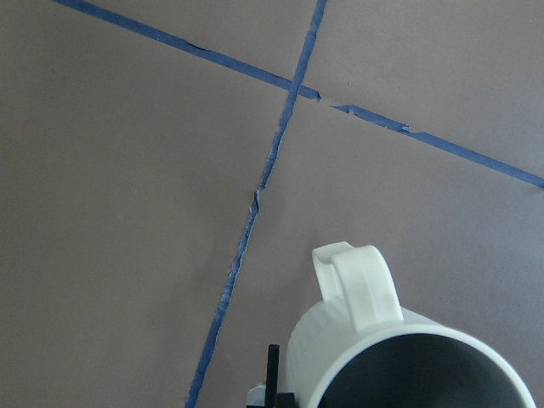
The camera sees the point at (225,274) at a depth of 37 cm.
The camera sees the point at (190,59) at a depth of 37 cm.
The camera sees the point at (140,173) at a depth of 36 cm.
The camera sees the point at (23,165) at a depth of 34 cm.
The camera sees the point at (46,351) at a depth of 35 cm.
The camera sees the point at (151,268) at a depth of 36 cm.
